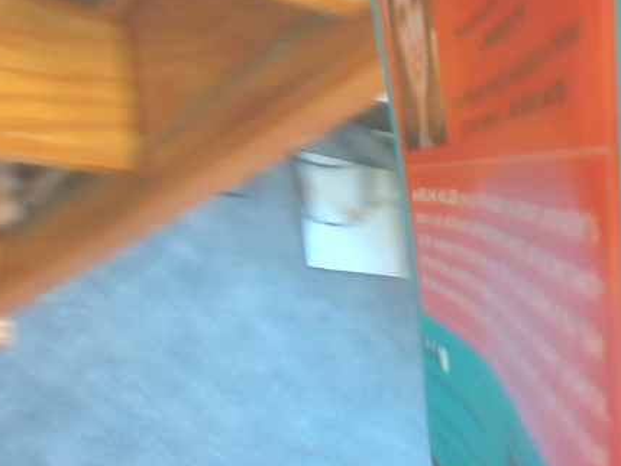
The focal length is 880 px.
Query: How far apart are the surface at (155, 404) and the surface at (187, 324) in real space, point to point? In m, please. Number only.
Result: 0.13
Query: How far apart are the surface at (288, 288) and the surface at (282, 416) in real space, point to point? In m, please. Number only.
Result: 0.21
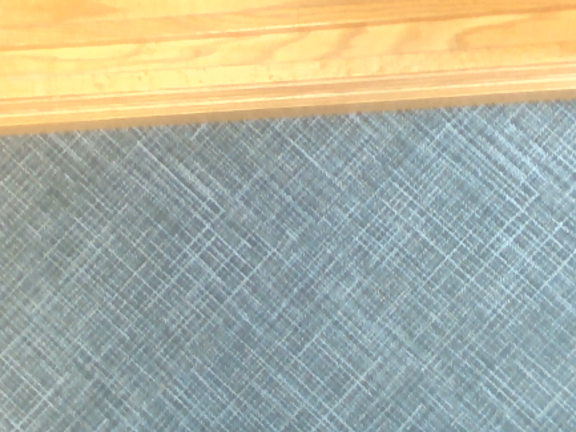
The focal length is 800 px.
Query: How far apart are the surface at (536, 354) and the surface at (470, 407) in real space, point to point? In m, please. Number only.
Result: 0.05
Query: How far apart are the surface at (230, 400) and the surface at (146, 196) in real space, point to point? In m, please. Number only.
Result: 0.12
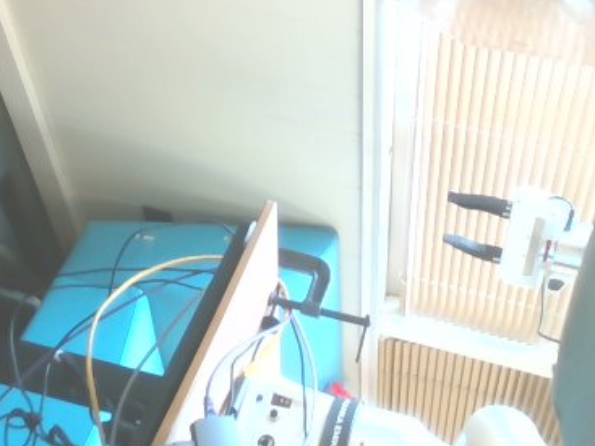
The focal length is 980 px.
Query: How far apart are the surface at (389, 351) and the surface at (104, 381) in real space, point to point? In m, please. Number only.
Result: 1.64
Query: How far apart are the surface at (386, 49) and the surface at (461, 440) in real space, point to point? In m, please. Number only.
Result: 0.89
